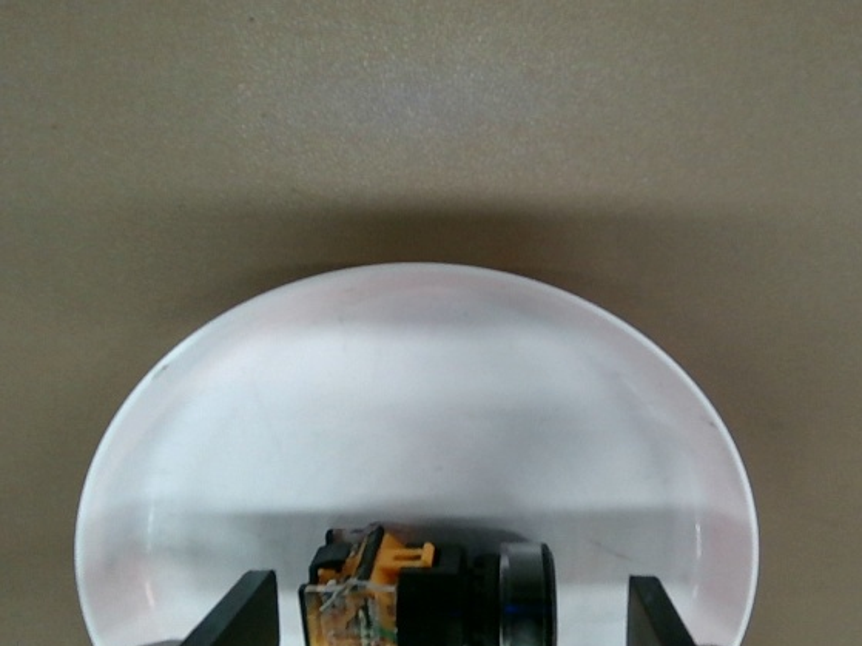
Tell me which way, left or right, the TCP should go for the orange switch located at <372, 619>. Left.
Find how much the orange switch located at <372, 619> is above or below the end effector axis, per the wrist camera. Down by 0.3 cm.
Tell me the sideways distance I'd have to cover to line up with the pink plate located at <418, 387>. Left by 1.0 cm.
